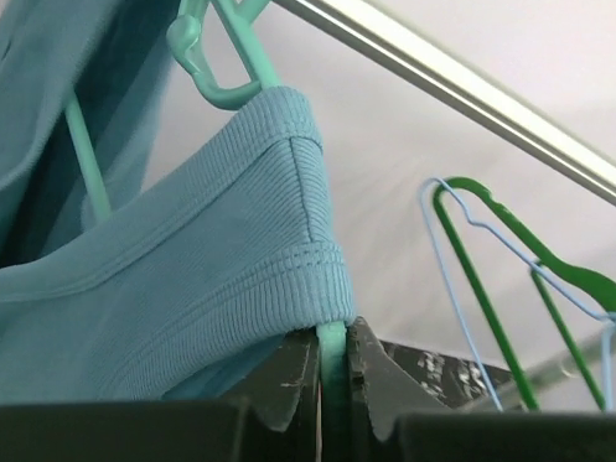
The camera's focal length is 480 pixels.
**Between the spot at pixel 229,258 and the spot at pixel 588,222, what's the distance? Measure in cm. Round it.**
About 69cm.

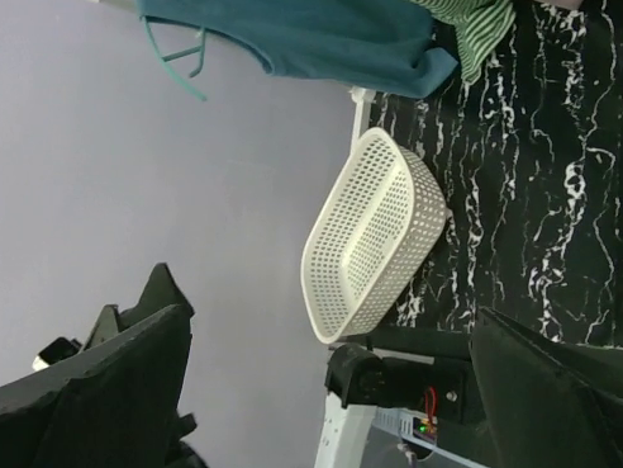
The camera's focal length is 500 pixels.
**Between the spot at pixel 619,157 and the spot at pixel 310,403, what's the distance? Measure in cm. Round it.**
About 72cm.

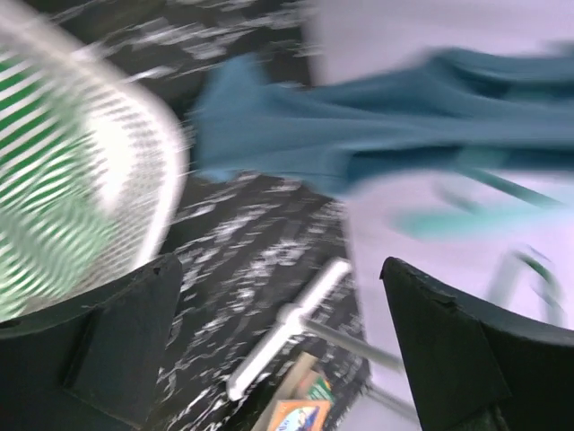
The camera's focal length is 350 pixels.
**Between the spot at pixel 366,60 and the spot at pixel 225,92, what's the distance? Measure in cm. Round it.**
About 26cm.

